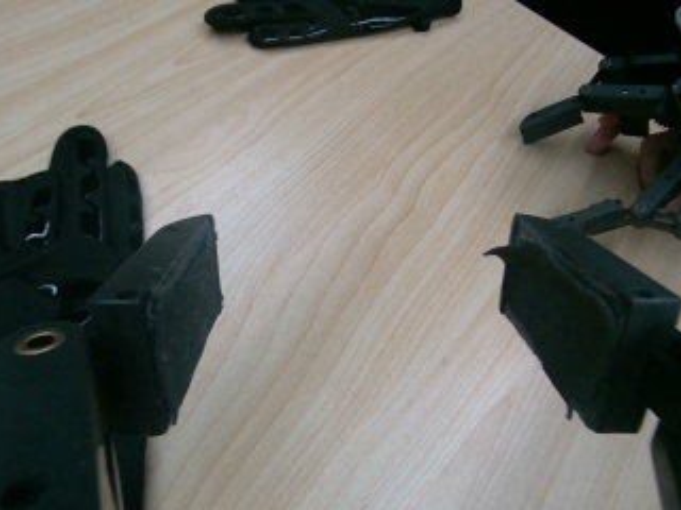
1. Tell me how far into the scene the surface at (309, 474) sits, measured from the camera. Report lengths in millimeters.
210 mm
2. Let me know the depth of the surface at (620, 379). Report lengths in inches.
2.9 in
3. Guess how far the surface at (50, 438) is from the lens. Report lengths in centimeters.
5.1 cm
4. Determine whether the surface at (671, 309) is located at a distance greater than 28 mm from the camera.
yes
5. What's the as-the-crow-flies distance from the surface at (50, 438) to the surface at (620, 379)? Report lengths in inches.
3.2 in
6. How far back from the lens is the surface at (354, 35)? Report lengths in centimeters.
36.1 cm
